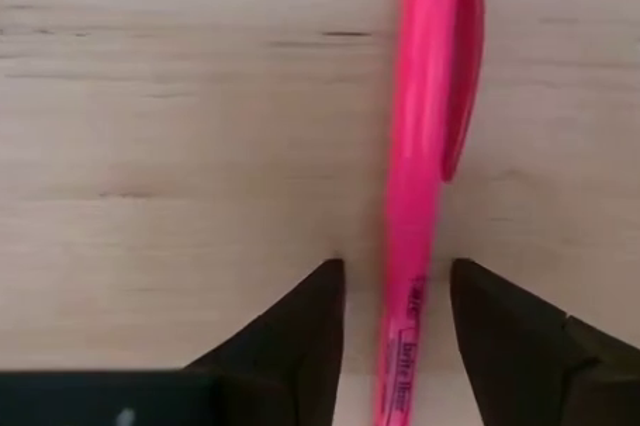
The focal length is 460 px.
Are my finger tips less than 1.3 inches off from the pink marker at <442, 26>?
Nope.
